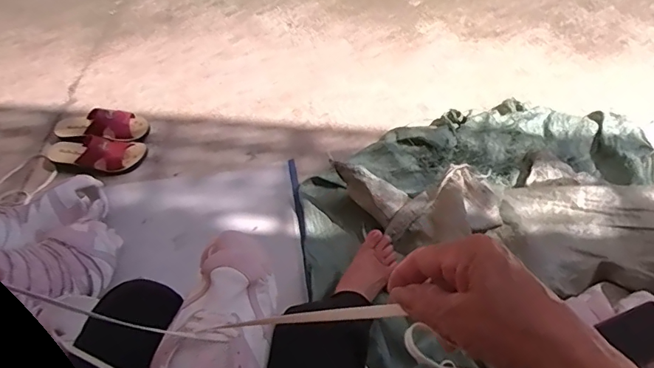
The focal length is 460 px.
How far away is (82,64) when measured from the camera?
1250 millimetres

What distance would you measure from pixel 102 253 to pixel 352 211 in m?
0.521

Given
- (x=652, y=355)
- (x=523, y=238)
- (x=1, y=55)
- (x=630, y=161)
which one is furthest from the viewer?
(x=1, y=55)

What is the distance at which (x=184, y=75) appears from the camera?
1.257 m

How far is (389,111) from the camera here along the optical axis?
1.217 metres

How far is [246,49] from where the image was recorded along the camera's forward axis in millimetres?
1326

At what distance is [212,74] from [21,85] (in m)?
0.492

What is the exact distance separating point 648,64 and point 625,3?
0.291m

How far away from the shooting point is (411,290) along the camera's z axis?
0.927 ft

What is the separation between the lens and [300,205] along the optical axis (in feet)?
3.400

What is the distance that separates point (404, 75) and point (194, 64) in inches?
23.11

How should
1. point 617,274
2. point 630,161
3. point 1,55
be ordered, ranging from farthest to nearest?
1. point 1,55
2. point 630,161
3. point 617,274

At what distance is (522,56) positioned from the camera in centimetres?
137.9

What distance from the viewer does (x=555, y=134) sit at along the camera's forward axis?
3.821 feet

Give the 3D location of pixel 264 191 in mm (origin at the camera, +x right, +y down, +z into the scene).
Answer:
(-145, 18, 1068)

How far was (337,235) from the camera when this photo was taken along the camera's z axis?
3.279 feet

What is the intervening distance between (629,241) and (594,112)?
0.421m

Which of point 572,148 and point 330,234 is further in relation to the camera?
point 572,148

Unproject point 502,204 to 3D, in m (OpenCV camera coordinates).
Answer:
(0.388, 0.045, 1.015)

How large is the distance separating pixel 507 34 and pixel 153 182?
113.0 cm

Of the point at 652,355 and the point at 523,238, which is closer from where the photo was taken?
the point at 652,355

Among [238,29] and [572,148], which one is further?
[238,29]

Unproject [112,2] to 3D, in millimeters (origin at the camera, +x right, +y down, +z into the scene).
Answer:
(-654, -553, 1399)
